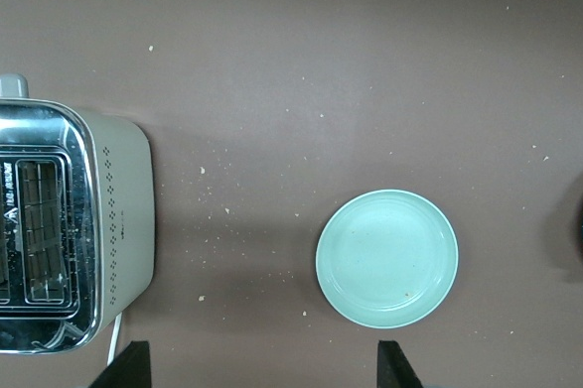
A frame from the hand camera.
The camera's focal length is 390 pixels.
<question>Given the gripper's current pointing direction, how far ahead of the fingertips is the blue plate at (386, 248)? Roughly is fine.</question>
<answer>38 cm.</answer>
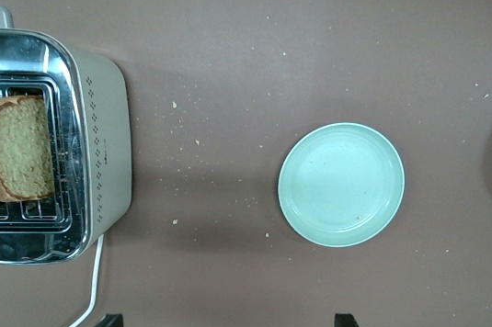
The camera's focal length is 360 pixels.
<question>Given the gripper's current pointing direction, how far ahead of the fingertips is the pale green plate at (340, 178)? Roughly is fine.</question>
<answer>41 cm.</answer>
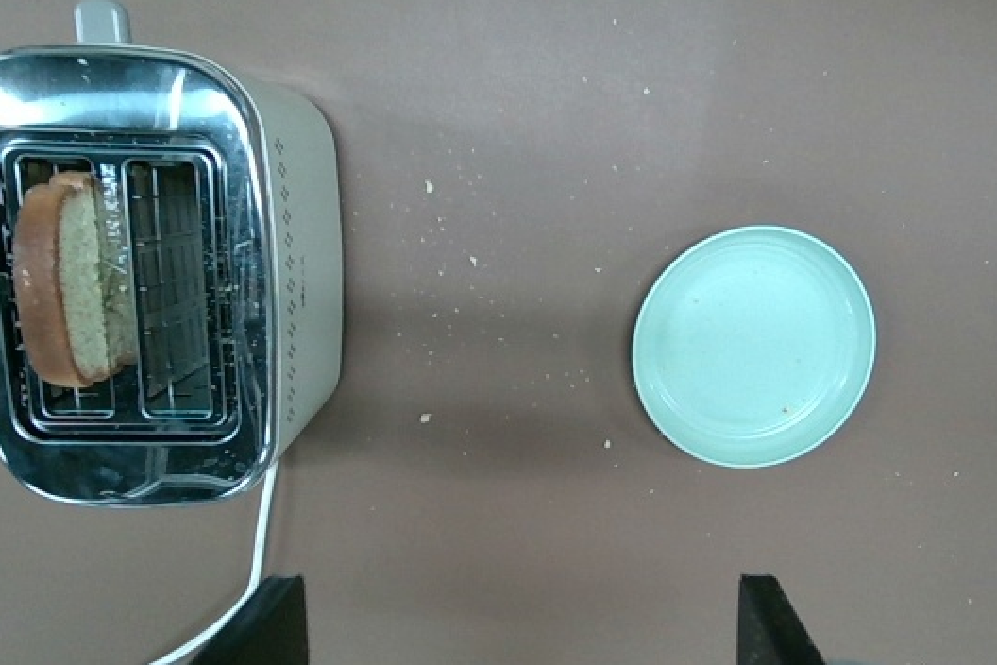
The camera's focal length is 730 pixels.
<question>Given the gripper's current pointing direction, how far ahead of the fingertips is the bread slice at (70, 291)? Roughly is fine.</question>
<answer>19 cm.</answer>
